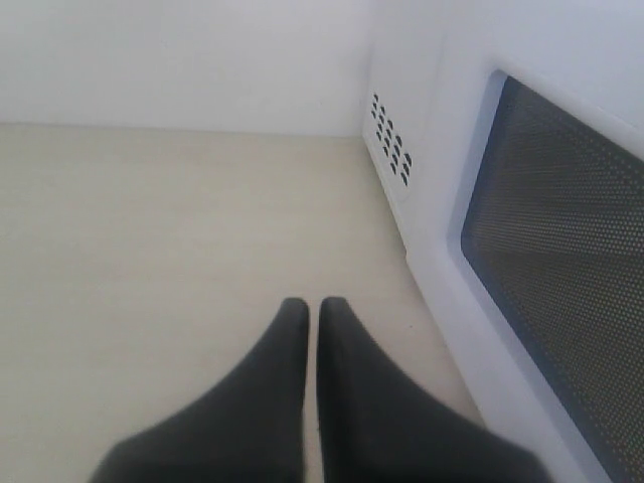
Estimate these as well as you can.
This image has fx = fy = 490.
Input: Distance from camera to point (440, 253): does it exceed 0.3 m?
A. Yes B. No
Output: A.
